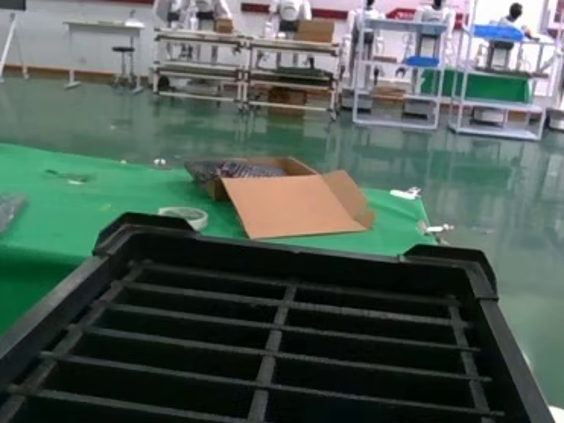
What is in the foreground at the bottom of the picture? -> A black slatted crate
How far off is the point at [291, 204] from whoever took this picture? [centimeters] Use a full sentence. -> The range from the camera to the point at [291, 204] is 102 cm.
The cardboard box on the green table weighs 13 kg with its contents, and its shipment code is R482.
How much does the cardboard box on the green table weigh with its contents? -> 13 kg
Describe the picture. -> A black slatted crate sits in front of a green-covered table with an open cardboard box on it, in a large room with a shiny green floor and racks and robots along the far wall.
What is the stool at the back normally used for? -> Sitting on
